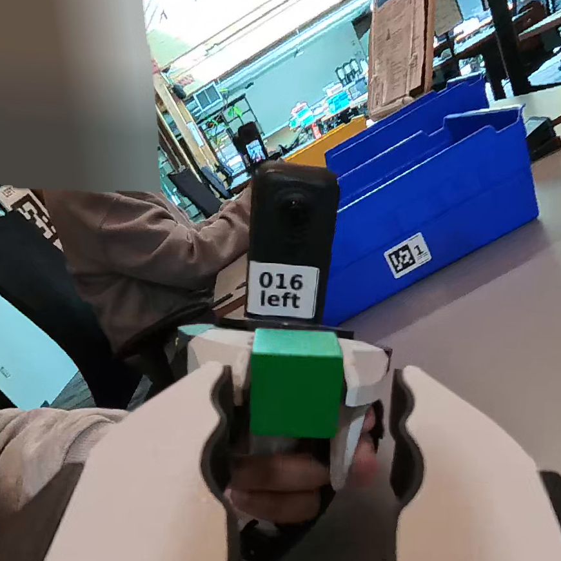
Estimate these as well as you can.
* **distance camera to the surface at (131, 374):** 1277 mm.
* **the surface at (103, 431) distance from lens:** 349 mm.
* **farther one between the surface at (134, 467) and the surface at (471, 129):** The surface at (471, 129).
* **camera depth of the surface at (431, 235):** 518 mm.
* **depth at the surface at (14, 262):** 1236 mm.
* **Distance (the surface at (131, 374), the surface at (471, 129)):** 963 mm.
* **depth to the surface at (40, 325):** 1135 mm.
